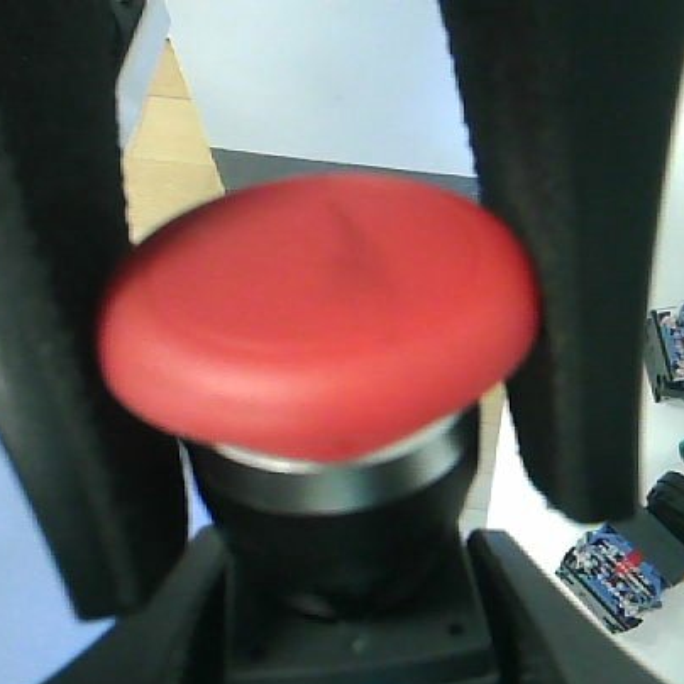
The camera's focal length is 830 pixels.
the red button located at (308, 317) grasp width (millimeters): 39
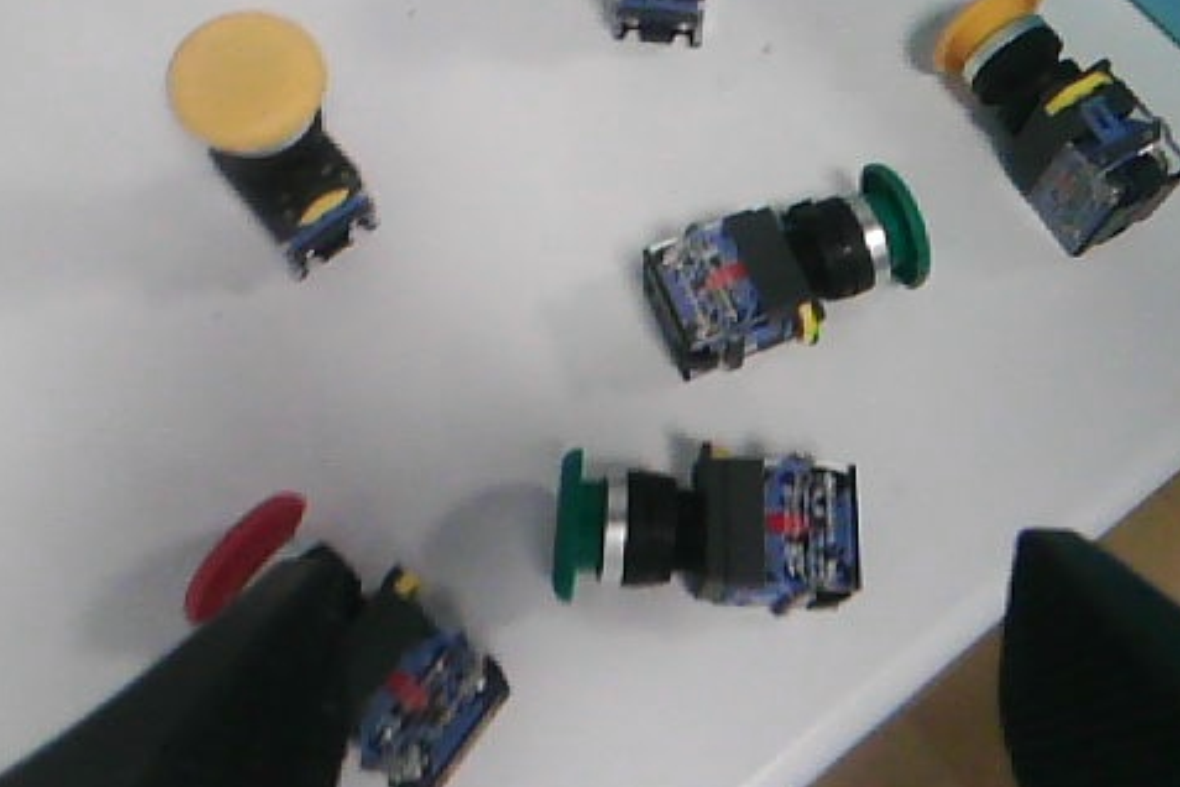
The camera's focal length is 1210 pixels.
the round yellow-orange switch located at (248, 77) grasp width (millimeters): 38
